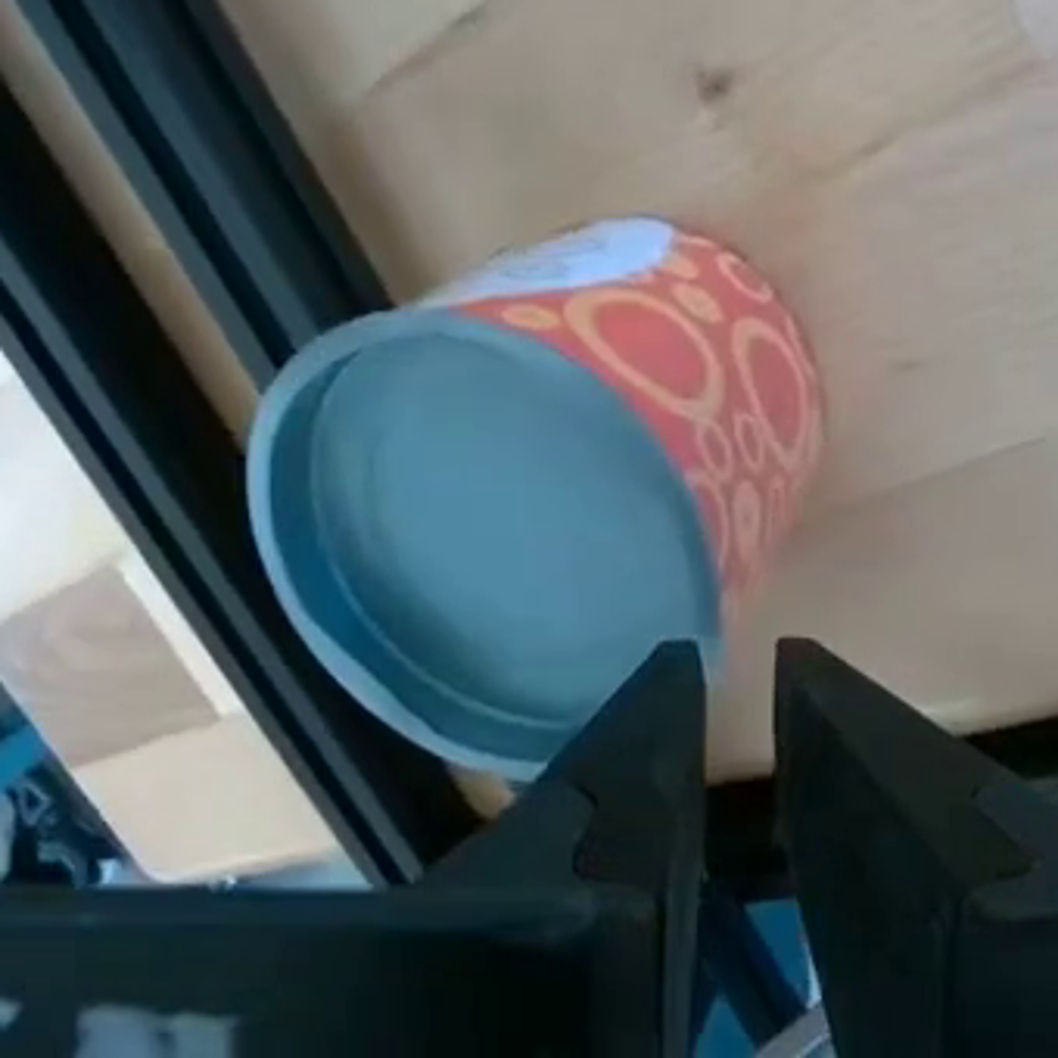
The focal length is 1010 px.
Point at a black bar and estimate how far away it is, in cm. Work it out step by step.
Location: (119, 10)
Opposite edges: (120, 162), (257, 76)
Size in pixels = √((257 − 120)² + (162 − 76)²) = 162 px
Actual size ≈ 2.8 cm
Depth = focal length × actual size / size in pixels = 1010 × 2.8 / 162 = 17.5 cm
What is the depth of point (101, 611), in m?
0.276
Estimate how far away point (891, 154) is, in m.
0.148
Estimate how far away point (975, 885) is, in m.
0.058
